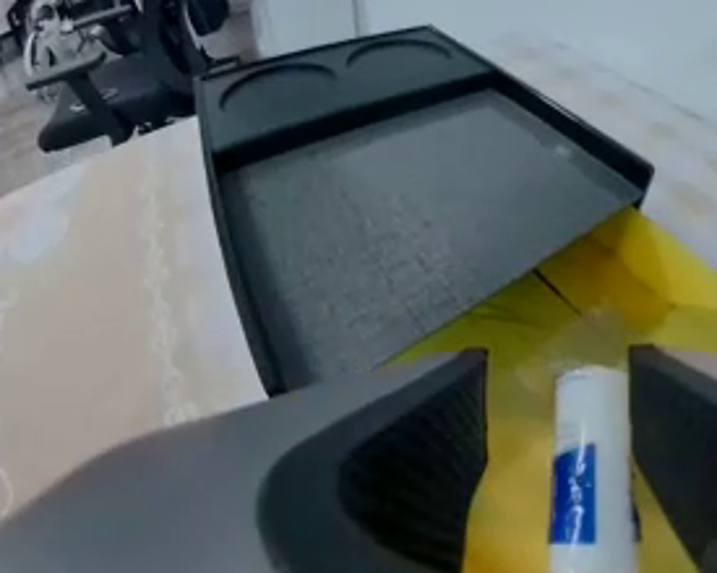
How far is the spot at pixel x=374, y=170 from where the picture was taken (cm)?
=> around 22.0 cm
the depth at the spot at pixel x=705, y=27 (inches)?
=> around 9.1 in
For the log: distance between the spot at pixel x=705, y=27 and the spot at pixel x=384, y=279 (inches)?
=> around 16.4 in
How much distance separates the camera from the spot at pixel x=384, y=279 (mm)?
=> around 181 mm
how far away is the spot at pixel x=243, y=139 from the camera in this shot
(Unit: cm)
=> around 23.1 cm
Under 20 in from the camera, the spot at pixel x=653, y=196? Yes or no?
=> yes
